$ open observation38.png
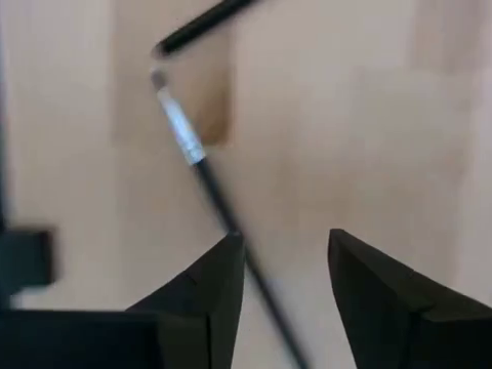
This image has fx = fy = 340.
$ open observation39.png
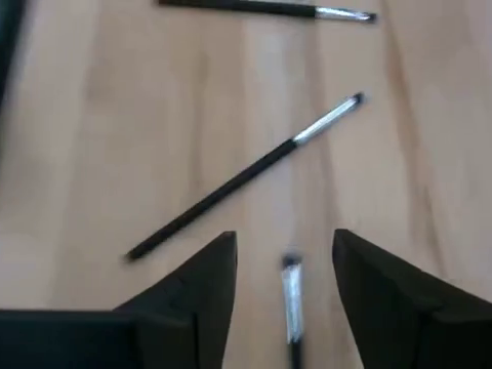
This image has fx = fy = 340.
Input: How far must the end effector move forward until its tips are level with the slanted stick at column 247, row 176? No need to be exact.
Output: 6 cm
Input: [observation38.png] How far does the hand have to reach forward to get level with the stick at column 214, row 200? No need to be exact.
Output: 3 cm
